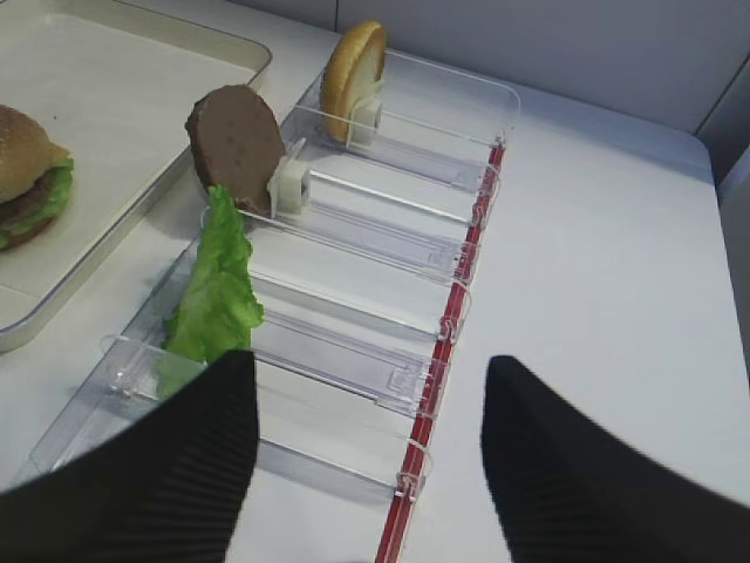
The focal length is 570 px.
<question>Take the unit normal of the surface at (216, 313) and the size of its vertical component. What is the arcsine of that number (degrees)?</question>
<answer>25</answer>
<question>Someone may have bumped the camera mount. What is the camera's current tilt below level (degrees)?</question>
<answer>49</answer>
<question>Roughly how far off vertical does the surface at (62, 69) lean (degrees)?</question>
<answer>88</answer>
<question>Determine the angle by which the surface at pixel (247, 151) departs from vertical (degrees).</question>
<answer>31</answer>
